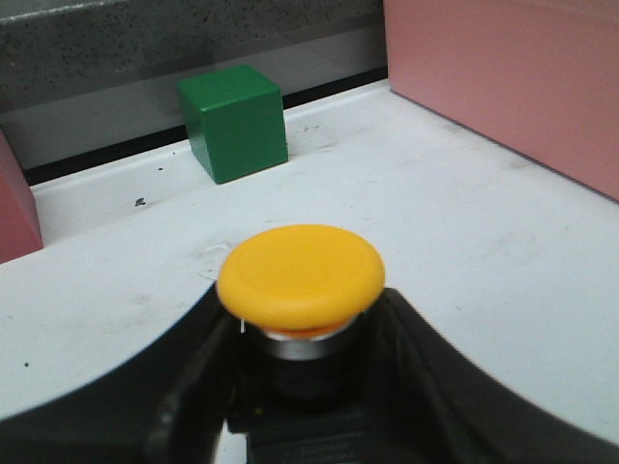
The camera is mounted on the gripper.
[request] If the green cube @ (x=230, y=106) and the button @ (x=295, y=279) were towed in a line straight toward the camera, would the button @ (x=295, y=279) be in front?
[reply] yes
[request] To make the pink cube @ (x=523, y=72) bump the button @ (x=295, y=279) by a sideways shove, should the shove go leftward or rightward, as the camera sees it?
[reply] leftward
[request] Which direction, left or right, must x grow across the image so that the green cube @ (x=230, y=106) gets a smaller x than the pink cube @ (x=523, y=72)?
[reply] right
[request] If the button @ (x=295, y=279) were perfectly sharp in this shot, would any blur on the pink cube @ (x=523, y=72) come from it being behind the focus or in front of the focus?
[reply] behind the focus
